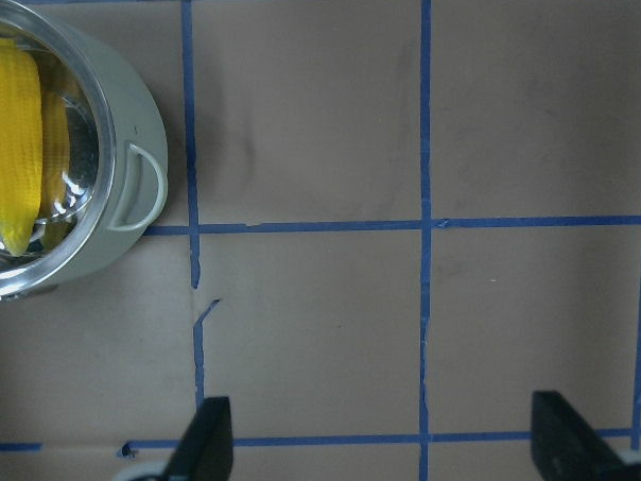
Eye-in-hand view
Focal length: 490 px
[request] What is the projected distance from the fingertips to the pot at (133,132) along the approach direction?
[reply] 25.2 cm
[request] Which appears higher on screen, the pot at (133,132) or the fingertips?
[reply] the pot at (133,132)
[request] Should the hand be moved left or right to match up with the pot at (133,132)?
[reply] left
